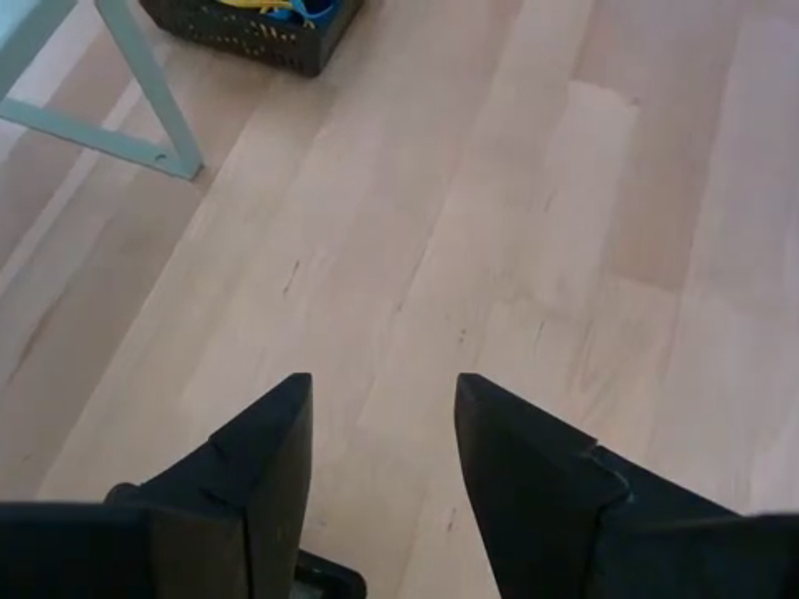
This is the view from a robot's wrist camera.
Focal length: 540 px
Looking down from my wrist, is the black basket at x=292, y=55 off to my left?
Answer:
Yes
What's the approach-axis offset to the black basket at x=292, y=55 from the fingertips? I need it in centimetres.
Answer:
28.9 cm
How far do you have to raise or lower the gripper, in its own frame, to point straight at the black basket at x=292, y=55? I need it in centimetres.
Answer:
8.9 cm up
